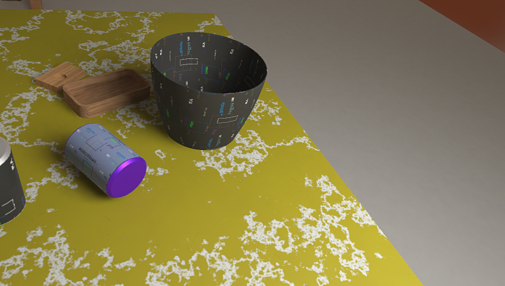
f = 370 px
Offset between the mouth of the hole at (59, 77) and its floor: 0.6 cm
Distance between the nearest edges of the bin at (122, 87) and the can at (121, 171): 8.9 cm
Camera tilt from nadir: 50°
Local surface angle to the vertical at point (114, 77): 0°
